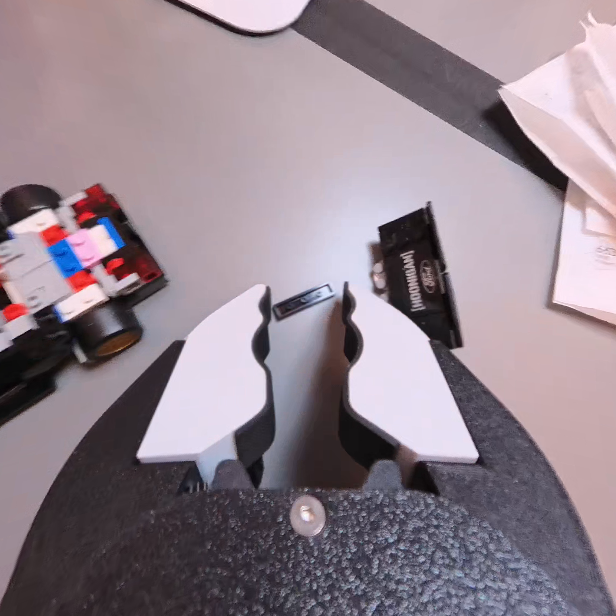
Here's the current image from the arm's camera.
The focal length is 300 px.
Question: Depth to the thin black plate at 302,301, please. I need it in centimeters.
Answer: 14.9 cm

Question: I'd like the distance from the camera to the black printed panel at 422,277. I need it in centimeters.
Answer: 13.4 cm

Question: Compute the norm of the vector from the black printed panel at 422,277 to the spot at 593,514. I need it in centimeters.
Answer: 14.0 cm

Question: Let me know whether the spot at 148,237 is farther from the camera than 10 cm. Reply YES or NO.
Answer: YES

